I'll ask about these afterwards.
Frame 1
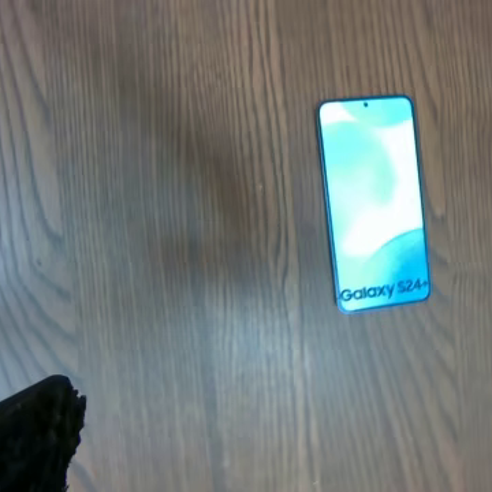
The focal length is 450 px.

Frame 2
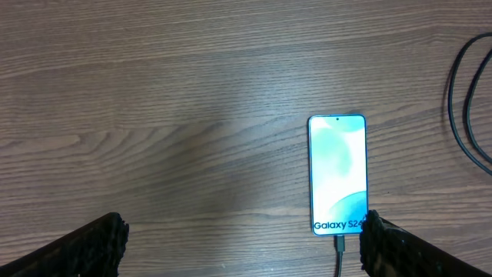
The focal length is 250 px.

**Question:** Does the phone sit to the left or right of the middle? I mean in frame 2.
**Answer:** right

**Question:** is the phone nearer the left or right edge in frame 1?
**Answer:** right

